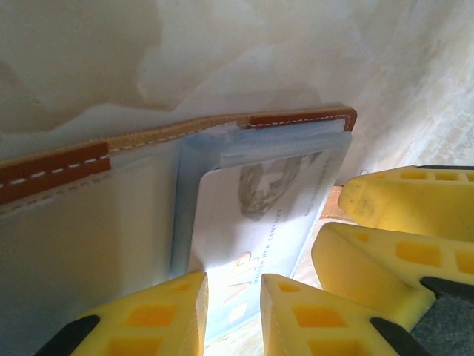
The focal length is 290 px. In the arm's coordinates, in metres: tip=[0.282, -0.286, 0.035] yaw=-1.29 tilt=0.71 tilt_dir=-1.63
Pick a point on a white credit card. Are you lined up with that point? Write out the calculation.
White credit card: pixel (251, 214)
Going straight down, the gripper lands at: (222, 273)
Gap right in the picture ≈ 0.011 m
Gap up in the picture ≈ 0.022 m
Picture right, in the arm's axes = (cos(yaw), sin(yaw)) = (cos(-1.29), sin(-1.29)) = (0.277, -0.961)
Picture up, in the arm's axes = (-sin(yaw), cos(yaw)) = (0.961, 0.277)
Move = gap right × picture right + gap up × picture up = 0.011 × (0.277, -0.961) + 0.022 × (0.961, 0.277) = (0.024, -0.004) m
Goal = tip + move = (0.282, -0.286) + (0.024, -0.004) = (0.306, -0.290) m
Length of the move = √(0.024² + (-0.004)²) = 0.024 m
Lined up (within 0.02 m)? 0.024 ≥ 0.02, so no
